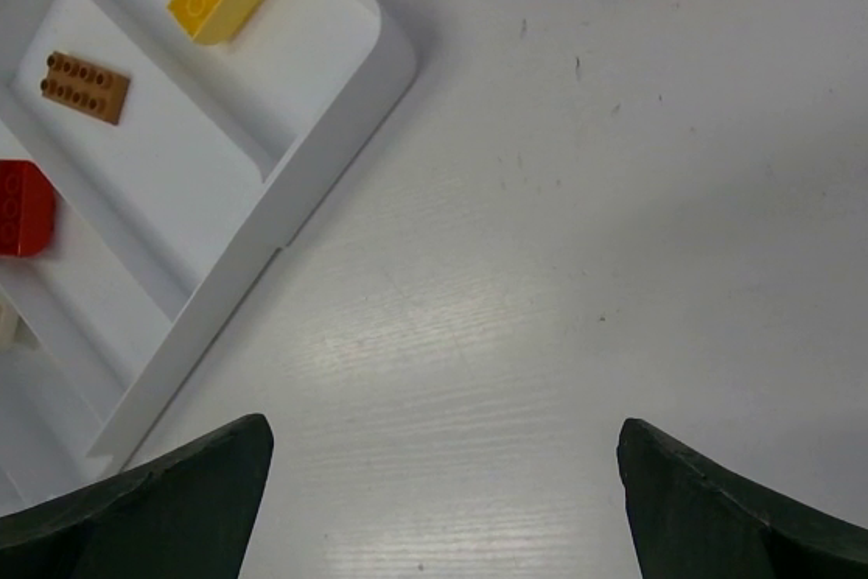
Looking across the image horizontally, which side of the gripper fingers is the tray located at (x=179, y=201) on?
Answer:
left
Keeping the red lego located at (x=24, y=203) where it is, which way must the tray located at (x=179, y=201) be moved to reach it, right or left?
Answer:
left
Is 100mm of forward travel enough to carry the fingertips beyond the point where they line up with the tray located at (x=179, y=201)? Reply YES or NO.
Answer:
NO
